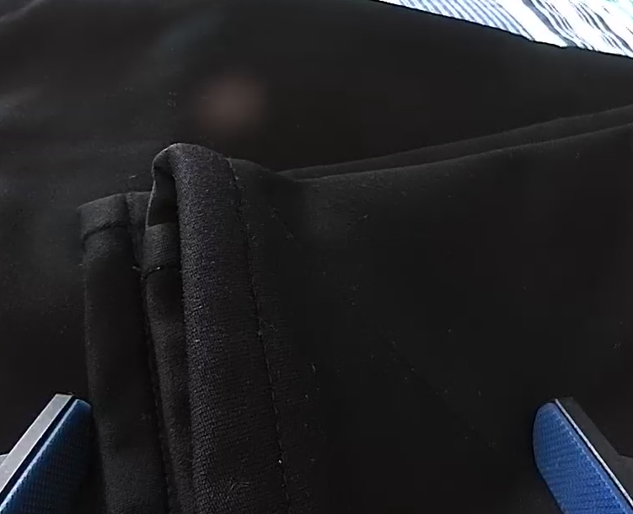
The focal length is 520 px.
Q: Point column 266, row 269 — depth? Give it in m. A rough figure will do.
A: Approximately 0.10 metres.
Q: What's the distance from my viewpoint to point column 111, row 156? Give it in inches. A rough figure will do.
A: About 5 inches from the camera.
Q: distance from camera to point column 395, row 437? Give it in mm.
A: About 97 millimetres from the camera.
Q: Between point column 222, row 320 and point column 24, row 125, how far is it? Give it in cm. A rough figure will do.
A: roughly 10 centimetres
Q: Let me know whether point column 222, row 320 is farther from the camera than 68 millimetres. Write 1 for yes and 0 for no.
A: 1
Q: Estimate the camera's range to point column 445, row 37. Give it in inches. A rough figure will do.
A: The camera is 6 inches from point column 445, row 37.
